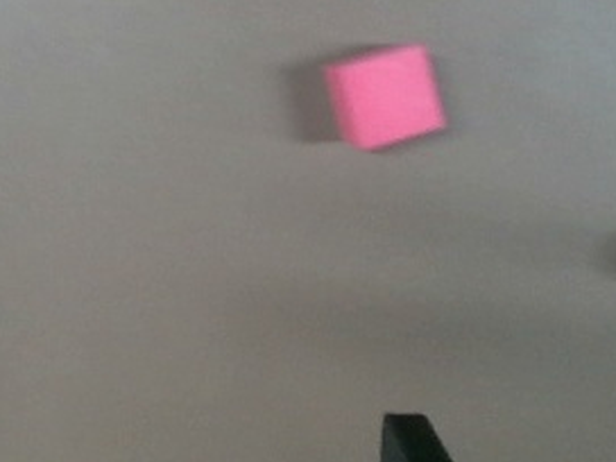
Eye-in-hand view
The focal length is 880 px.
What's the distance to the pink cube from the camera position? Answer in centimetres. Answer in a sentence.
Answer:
Relative to the camera, the pink cube sits at a depth of 60.0 cm.
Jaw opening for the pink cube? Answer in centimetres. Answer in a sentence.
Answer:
The span of the pink cube from edge to edge is 7.0 cm.
